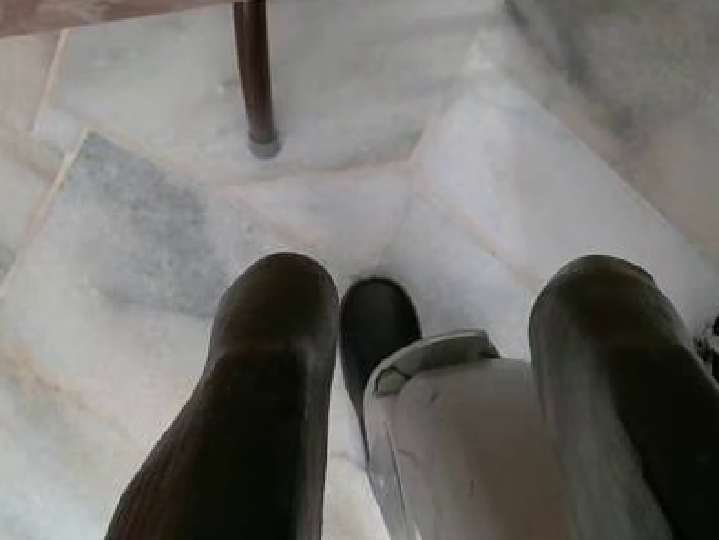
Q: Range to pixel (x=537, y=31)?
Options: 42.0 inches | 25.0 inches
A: 25.0 inches
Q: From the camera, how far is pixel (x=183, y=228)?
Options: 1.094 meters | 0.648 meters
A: 0.648 meters
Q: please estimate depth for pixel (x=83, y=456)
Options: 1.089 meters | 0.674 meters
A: 0.674 meters
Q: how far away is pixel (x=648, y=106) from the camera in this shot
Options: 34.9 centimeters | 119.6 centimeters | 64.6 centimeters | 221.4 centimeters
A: 64.6 centimeters
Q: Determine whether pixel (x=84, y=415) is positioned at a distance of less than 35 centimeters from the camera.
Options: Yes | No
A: No
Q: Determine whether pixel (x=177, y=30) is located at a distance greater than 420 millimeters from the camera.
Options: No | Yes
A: Yes
